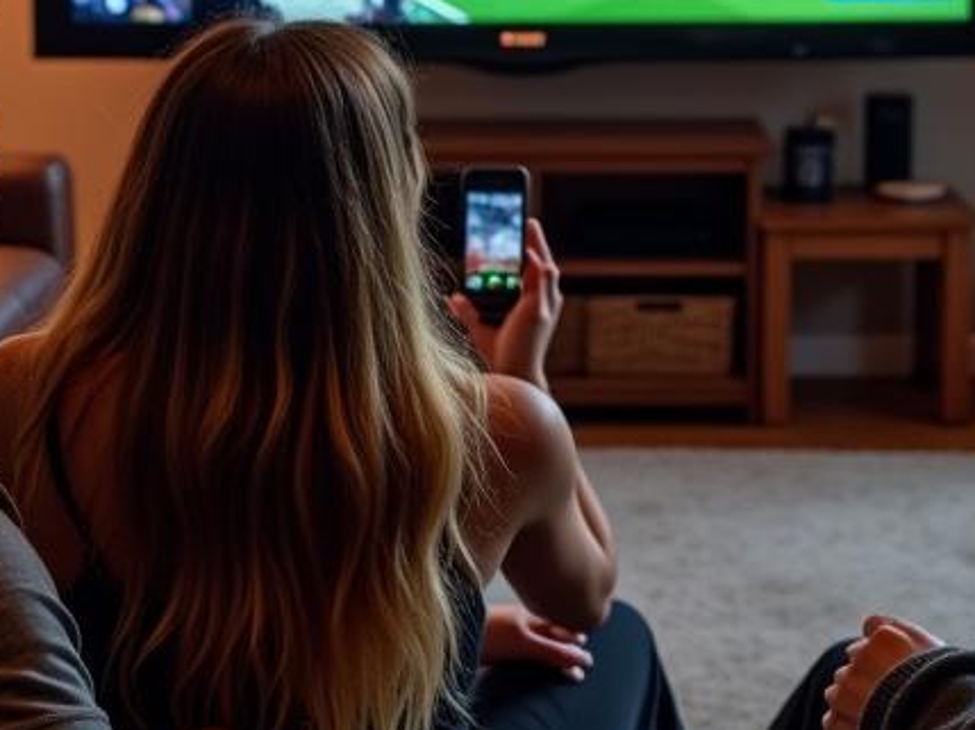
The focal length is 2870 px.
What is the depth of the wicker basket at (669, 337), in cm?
542.6
